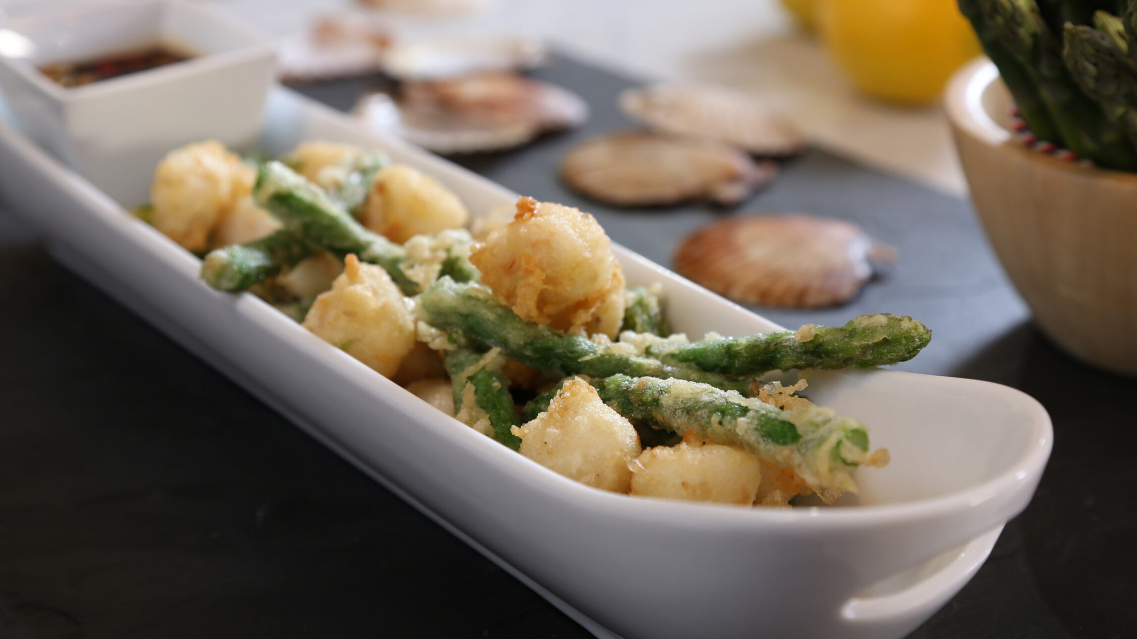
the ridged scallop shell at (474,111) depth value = 568 millimeters
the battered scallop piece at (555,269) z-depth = 347 millimeters
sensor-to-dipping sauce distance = 497 millimeters
